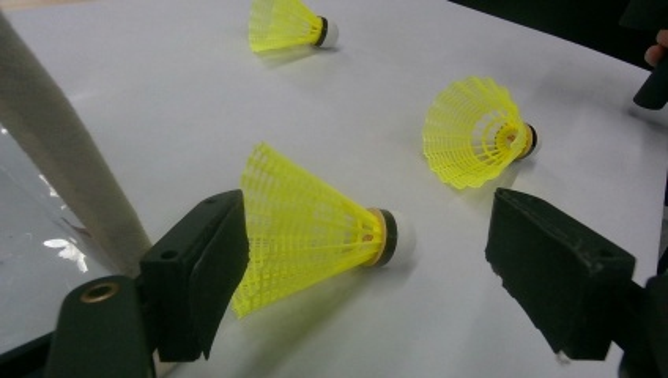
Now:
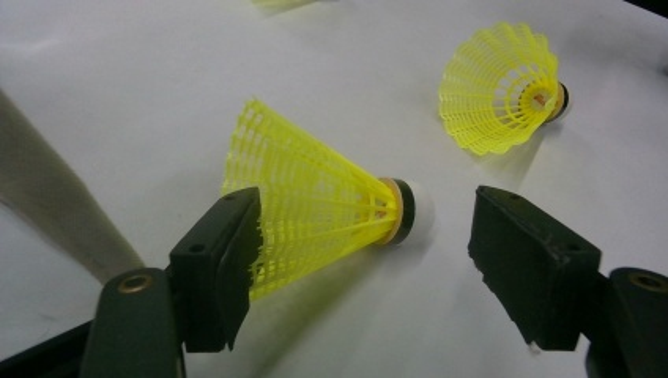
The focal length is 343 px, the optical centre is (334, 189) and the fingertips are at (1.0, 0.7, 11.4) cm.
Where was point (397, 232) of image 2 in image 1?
[382, 255]
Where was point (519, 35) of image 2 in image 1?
[486, 86]
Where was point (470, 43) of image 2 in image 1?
[447, 92]
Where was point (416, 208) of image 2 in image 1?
[399, 235]
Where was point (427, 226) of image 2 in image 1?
[410, 249]
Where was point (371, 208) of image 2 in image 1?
[359, 231]
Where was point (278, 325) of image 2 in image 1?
[271, 339]
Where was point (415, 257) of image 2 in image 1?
[399, 278]
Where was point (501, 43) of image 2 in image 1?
[473, 92]
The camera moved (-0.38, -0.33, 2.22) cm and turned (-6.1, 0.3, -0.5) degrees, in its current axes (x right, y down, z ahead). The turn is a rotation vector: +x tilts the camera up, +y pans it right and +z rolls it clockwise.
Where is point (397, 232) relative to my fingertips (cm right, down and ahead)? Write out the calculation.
Same point in image 1: (382, 255)
Lens distortion: small
Corrected for the turn = (382, 255) rotated by (6.1, -0.3, 0.5) degrees = (379, 218)
Parallax in x = 379 − 397 = -18 px
Pixels from centre = 379 − 334 = 45 px
Depth = (focal length × move right − pixels from centre × move ahead) ÷ parallax = (343 × (-0.38) − 45 × 2.22) ÷ (-18) = (-130.34 − 99.9) ÷ (-18) = -230.24 ÷ (-18) = 12.8 cm
Right of the camera = (x − centre x) × depth ÷ focal length = (397 − 334) × 12.8 ÷ 343 = 2.4 cm
Down from the camera = (y − centre y) × depth ÷ focal length = (232 − 189) × 12.8 ÷ 343 = 1.6 cm
From the fingertips = (right, down, depth) − fingertips = (2.4, 1.6, 12.8) − (1.0, 0.7, 11.4) = (1.4, 0.9, 1.4) cm
Between the fingers? maybe
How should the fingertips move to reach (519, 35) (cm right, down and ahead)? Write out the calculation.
Same point in image 1: (486, 86)
Lens distortion: small
Corrected for the turn = (486, 86) rotated by (6.1, -0.3, 0.5) degrees = (491, 46)
Parallax in x = 491 − 519 = -28 px
Pixels from centre = 491 − 334 = 157 px
Depth = (focal length × move right − pixels from centre × move ahead) ÷ parallax = (343 × (-0.38) − 157 × 2.22) ÷ (-28) = (-130.34 − 348.54) ÷ (-28) = -478.88 ÷ (-28) = 17.1 cm
Right of the camera = (x − centre x) × depth ÷ focal length = (519 − 334) × 17.1 ÷ 343 = 9.2 cm
Down from the camera = (y − centre y) × depth ÷ focal length = (35 − 189) × 17.1 ÷ 343 = -7.7 cm
From the fingertips = (right, down, depth) − fingertips = (9.2, -7.7, 17.1) − (1.0, 0.7, 11.4) = (8.2, -8.4, 5.7) cm
Between the fingers? no
